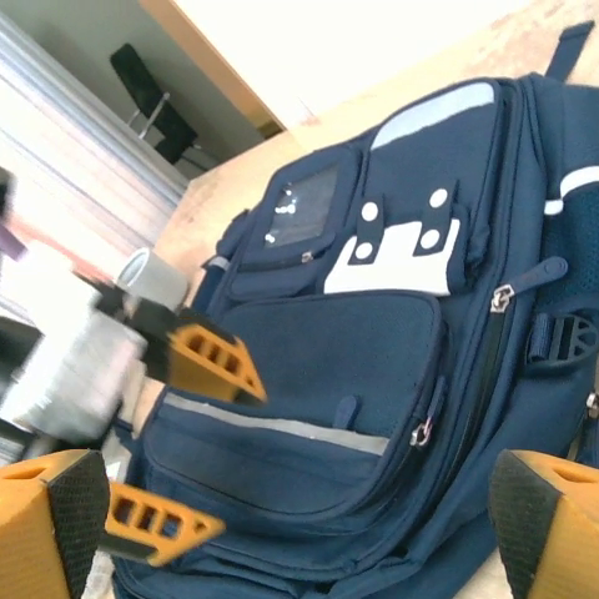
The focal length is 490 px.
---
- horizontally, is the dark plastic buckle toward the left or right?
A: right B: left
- A
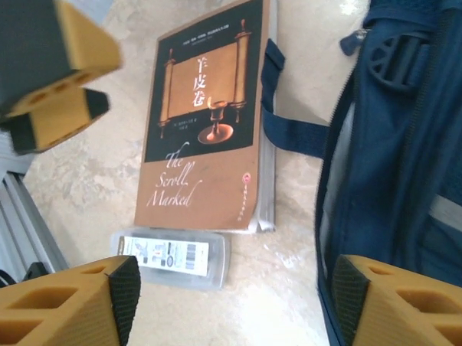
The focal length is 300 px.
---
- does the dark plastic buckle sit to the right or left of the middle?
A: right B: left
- A
